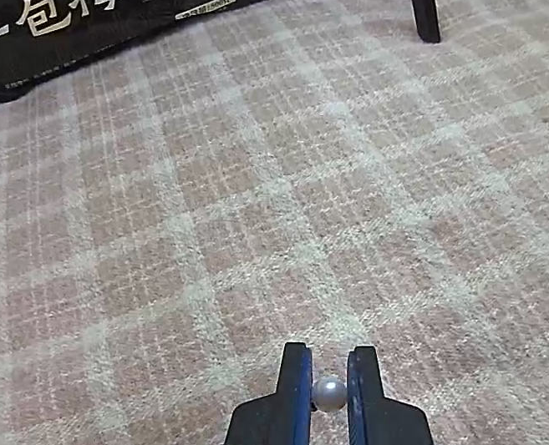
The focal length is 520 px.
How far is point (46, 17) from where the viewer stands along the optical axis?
0.29 m

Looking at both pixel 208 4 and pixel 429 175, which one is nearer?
pixel 429 175

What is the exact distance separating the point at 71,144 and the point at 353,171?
6.36 inches

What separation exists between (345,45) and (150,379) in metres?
0.23

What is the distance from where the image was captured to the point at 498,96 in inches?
10.44

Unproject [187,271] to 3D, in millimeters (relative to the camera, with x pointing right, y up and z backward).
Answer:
(-37, -21, -218)

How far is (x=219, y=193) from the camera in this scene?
0.797 ft

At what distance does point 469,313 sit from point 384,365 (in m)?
0.04

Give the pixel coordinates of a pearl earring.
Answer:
[330, 393]

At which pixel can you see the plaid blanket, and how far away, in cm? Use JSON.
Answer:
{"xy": [171, 238], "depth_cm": 23.0}

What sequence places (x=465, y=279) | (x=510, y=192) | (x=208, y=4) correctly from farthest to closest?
1. (x=208, y=4)
2. (x=510, y=192)
3. (x=465, y=279)

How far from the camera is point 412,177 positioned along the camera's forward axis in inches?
9.28

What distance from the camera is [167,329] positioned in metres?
0.20

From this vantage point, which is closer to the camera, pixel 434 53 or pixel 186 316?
pixel 186 316

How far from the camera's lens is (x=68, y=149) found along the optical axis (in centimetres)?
27.7

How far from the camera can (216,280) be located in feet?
0.70

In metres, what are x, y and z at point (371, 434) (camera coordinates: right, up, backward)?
(0.017, -0.038, -0.085)

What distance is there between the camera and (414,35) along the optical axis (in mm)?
307

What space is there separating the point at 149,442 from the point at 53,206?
0.445 ft
